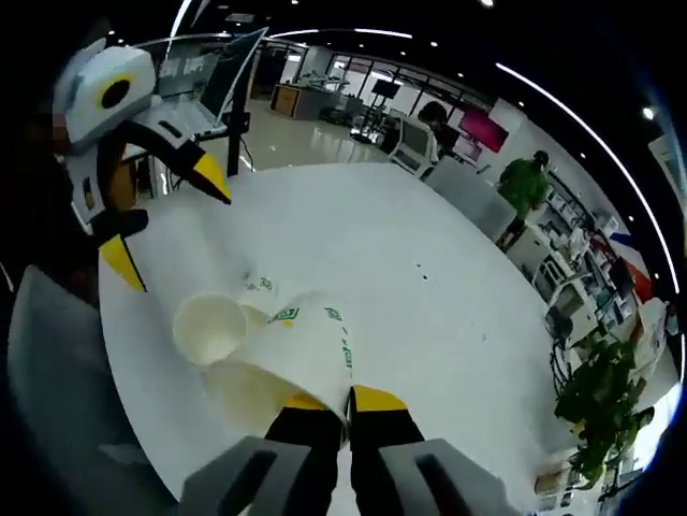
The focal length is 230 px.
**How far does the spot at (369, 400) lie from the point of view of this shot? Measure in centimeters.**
Approximately 8.6cm.

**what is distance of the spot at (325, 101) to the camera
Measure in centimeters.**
374.3cm.

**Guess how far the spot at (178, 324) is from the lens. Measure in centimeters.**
It's about 16.0cm away.

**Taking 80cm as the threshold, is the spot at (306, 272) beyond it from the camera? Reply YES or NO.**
NO.

